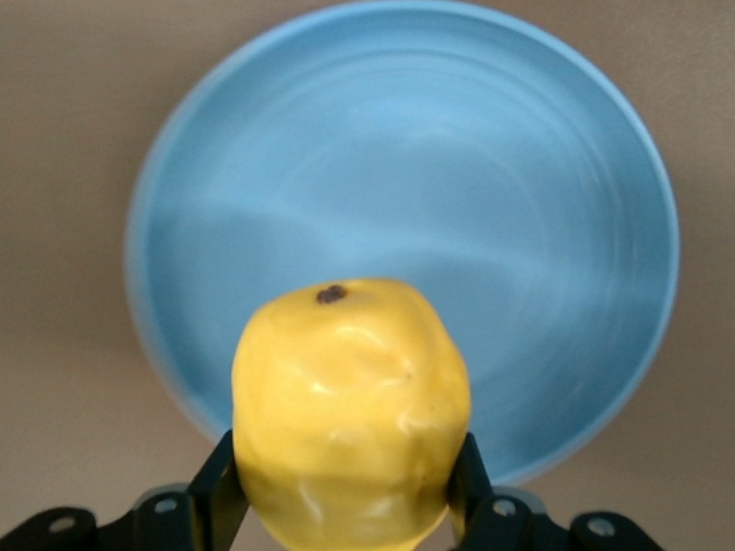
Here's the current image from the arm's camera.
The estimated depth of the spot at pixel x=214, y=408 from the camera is 21.9 cm.
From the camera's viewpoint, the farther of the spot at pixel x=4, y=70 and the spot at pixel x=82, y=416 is the spot at pixel x=82, y=416.
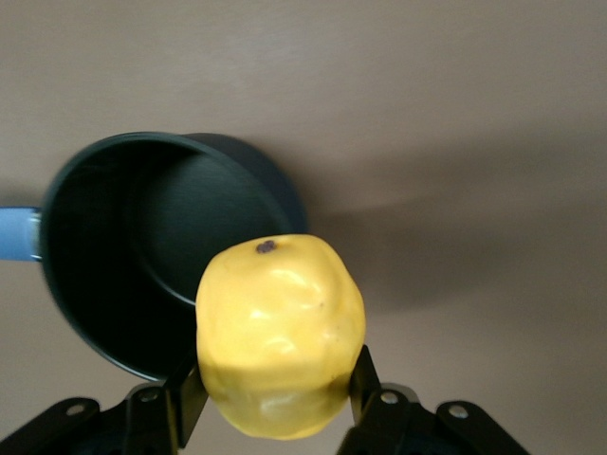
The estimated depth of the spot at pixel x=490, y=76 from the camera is 24.1 cm.
